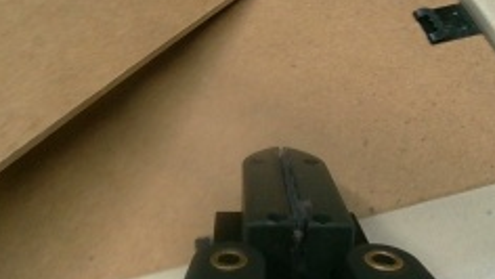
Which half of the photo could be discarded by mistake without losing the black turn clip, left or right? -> left
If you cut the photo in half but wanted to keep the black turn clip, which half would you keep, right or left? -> right
